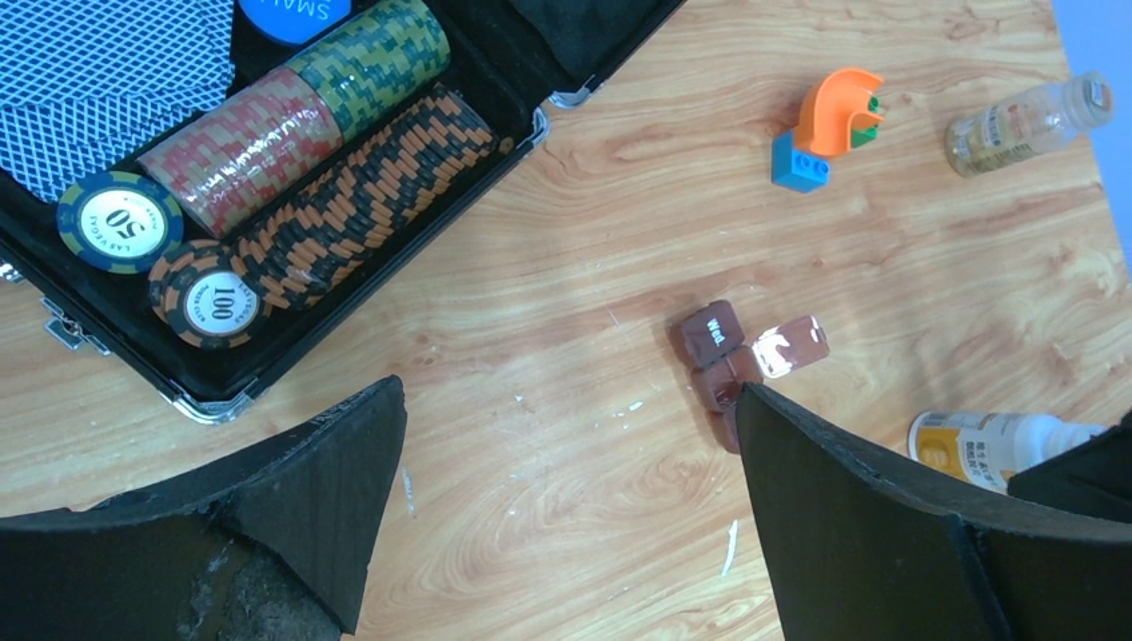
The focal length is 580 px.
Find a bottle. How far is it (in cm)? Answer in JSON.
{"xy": [1031, 126], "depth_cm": 42.3}
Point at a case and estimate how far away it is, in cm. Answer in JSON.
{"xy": [539, 50], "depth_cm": 28.5}
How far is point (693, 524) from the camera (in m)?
0.339
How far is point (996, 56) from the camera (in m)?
0.527
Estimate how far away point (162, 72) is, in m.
0.231
